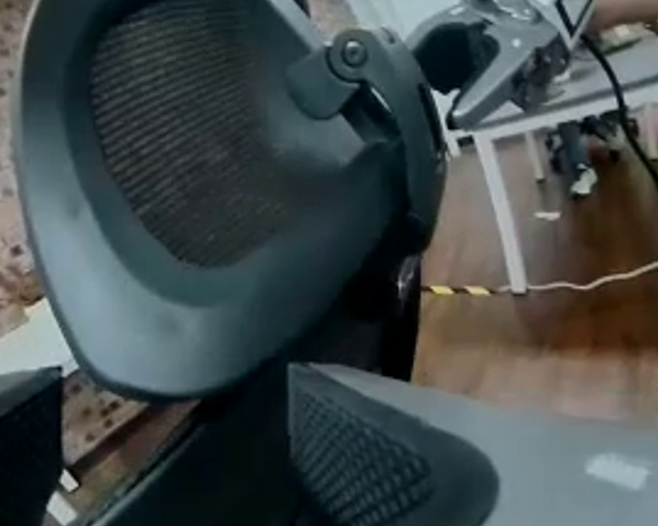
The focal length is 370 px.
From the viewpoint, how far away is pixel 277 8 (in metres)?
0.177

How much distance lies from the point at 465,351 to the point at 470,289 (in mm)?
391

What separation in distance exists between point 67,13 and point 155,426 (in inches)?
74.35

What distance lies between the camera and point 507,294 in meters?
1.669

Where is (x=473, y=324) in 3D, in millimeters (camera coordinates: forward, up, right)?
(1604, -254, 593)

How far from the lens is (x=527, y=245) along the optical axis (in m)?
1.895

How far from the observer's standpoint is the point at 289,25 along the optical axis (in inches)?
7.12

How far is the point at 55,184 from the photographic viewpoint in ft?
0.395

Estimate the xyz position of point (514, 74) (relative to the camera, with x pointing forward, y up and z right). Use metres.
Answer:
(0.279, 0.139, 0.157)

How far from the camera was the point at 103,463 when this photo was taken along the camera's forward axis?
143.1 cm

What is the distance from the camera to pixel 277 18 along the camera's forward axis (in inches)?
6.99

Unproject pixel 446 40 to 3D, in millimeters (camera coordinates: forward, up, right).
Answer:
(329, 203, 125)

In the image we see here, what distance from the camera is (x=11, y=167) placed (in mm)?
1081

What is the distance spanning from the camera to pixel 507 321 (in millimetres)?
1538
